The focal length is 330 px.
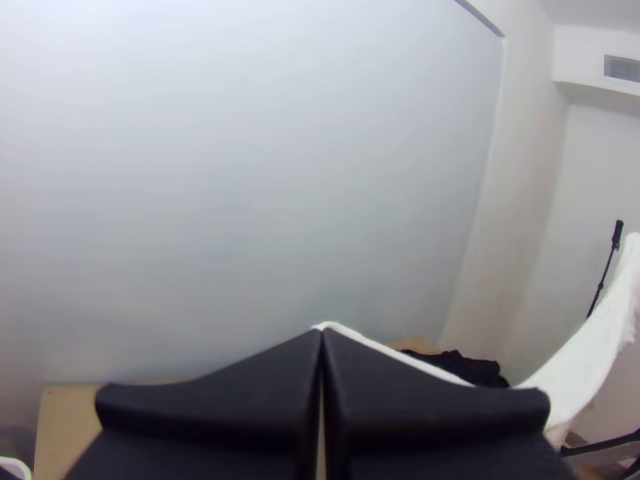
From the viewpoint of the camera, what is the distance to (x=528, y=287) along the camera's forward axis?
5.602ft

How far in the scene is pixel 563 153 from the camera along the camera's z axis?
1.43 m

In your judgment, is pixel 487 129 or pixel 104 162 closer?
pixel 104 162

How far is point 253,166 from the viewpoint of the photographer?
2.308 feet

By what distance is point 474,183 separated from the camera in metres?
1.12

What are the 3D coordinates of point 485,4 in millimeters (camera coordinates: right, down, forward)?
(575, -830, 845)

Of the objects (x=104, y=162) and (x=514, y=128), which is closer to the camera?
(x=104, y=162)

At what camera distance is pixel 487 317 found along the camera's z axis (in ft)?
5.02

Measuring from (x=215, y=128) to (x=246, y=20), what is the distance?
243mm

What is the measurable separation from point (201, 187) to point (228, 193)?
62mm

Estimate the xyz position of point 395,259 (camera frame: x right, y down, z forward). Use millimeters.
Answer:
(235, 61, 1024)

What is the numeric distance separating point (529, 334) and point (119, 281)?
2.14 meters

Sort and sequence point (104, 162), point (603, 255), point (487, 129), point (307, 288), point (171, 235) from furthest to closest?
point (603, 255) → point (487, 129) → point (307, 288) → point (171, 235) → point (104, 162)

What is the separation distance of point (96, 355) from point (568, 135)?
2.19 m

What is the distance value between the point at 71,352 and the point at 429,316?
1205 mm

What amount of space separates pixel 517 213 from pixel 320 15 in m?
1.21

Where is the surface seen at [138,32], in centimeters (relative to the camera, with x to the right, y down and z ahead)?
(-34.5, -40.1, 47.9)

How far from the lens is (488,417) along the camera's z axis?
3.7 centimetres

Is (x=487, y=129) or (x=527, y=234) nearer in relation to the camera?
(x=487, y=129)

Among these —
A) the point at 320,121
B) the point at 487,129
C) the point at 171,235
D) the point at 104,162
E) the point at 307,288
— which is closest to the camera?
the point at 104,162

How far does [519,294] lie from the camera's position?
5.447 ft

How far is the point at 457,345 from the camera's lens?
4.793 feet

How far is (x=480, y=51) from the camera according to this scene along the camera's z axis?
3.039ft
